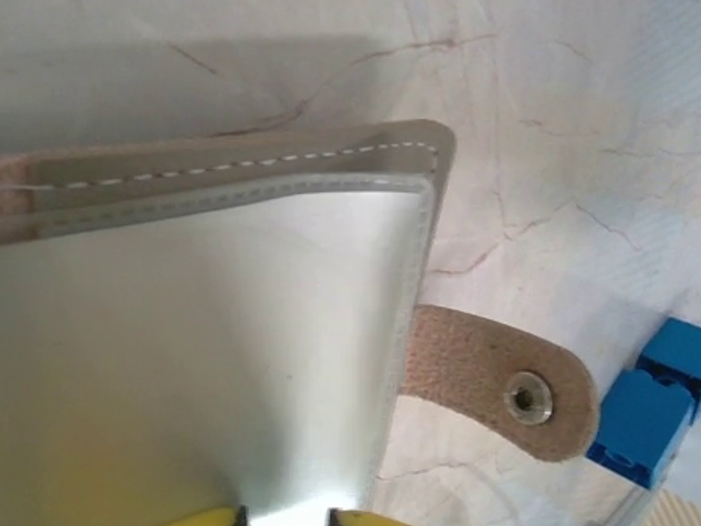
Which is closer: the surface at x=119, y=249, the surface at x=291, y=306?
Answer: The surface at x=119, y=249, I think.
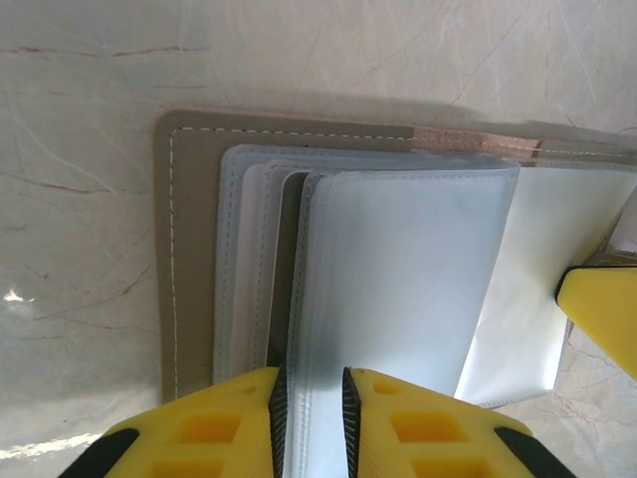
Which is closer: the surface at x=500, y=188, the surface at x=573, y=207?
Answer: The surface at x=500, y=188, I think.
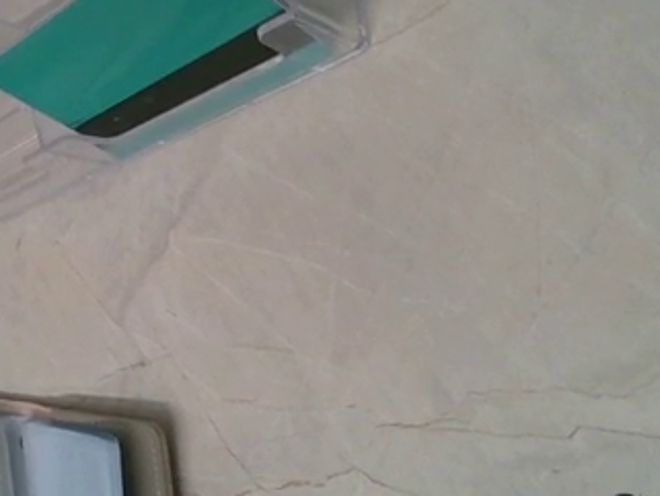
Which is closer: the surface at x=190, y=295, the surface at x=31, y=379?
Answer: The surface at x=190, y=295, I think.
